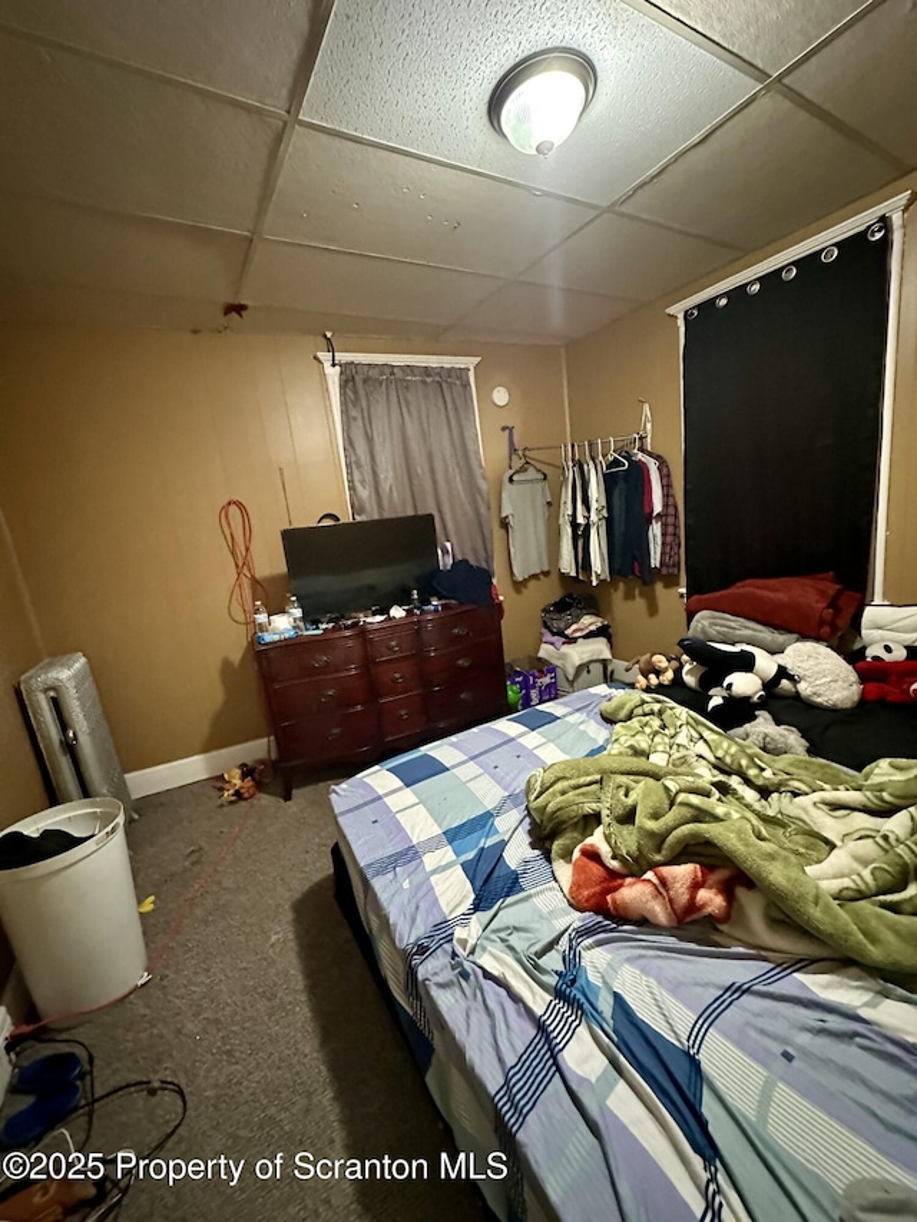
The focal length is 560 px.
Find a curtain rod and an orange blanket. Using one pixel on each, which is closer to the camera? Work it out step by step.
Curtain rod: at (399, 360), depth ≈ 304.4 cm
Orange blanket: at (787, 603), depth ≈ 235.3 cm
Comparison: 235.3 < 304.4
Closer to the camera: orange blanket
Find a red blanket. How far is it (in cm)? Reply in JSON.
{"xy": [652, 890], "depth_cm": 126.3}
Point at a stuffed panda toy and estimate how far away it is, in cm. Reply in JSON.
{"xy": [732, 678], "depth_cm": 201.3}
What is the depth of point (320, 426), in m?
2.960
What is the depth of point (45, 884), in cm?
158.8
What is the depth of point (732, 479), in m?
2.704
